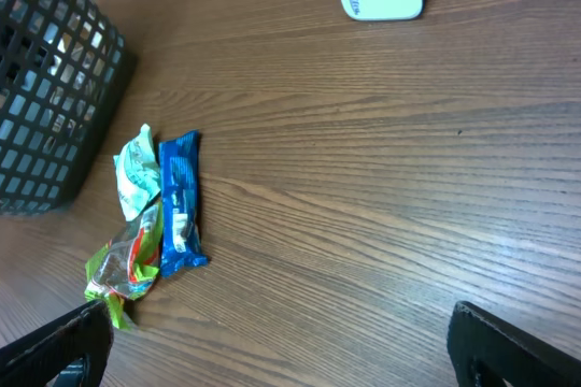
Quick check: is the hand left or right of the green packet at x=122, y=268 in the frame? right
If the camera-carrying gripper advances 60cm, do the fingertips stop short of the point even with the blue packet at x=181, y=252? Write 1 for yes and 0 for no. 0
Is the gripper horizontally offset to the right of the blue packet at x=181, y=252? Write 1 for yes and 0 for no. 1
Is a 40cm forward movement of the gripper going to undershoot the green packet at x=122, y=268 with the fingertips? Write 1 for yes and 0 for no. 0
